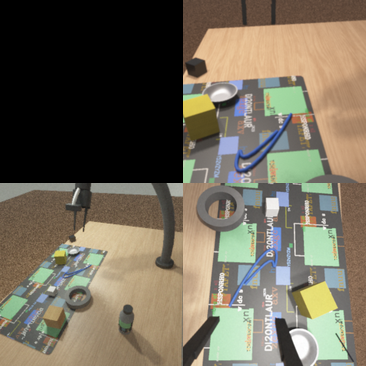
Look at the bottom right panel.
Of the block at (272, 207) and the cube at (314, 300), the camera is closer to the cube.
The z-distance from the camera to the bowl at (305, 346) is 11 inches.
As the crow flies, the block at (272, 207) to pixel (260, 283) is 7 inches.
As far as I can tell, pixel (362, 285) is 46 inches from the camera.
A string stretched from the bowl at (305, 346) to pixel (325, 334) would measure 2 inches.
Straight-line distance, the cube at (314, 300) to pixel (193, 272): 11 inches.
The range from the camera to pixel (260, 283) is 12 inches.
